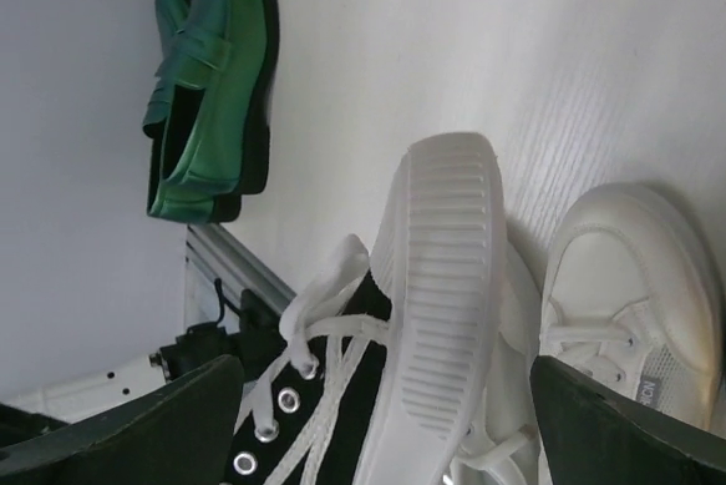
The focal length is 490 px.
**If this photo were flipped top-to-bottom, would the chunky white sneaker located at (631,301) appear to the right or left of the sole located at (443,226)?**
right

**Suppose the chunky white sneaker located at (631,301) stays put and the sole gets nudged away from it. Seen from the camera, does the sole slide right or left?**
left

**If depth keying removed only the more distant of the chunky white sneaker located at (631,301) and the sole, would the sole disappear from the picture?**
no

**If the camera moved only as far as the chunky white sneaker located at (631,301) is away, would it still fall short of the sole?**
no

